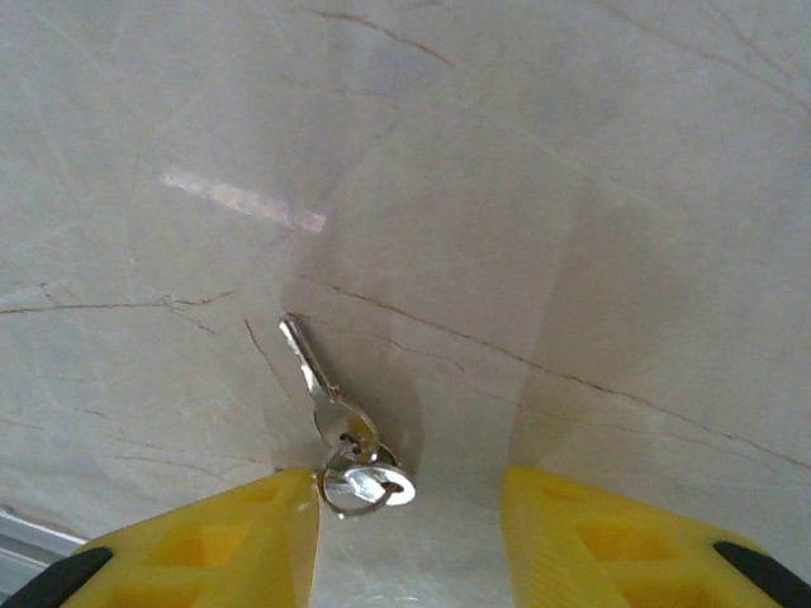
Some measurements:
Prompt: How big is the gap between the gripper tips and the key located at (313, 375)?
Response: 2.9cm

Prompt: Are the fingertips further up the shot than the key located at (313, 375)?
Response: no

